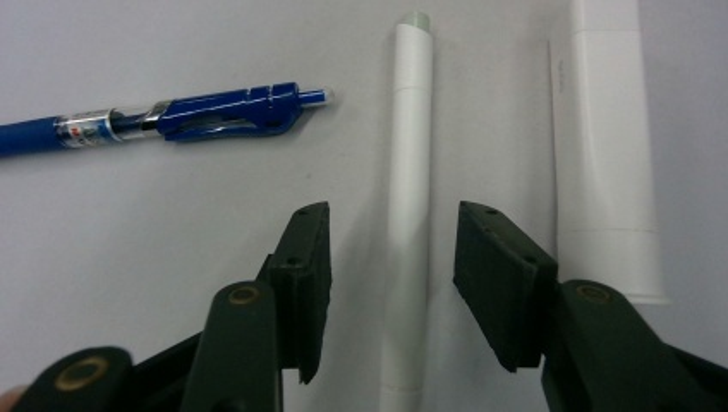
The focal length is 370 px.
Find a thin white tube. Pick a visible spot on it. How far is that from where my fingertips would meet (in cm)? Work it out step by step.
Where the fingertips would meet: pixel (395, 231), depth ≈ 11.4 cm
Thin white tube: pixel (409, 172), depth ≈ 12.7 cm
Forward = object depth - fingertip depth = 12.7 - 11.4 = 1.3 cm
Right of the fingertips ≈ 0.6 cm
Down from the fingertips ≈ -1.9 cm
Distance = √(forward² + right² + down²) = √(1.3² + 0.6² + (-1.9)²) = 2.4 cm
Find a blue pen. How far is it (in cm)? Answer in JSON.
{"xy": [174, 117], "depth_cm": 13.0}
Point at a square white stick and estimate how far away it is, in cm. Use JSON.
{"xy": [606, 155], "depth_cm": 10.3}
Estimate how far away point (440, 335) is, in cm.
12.2
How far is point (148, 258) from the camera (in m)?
0.13
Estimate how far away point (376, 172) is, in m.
0.13
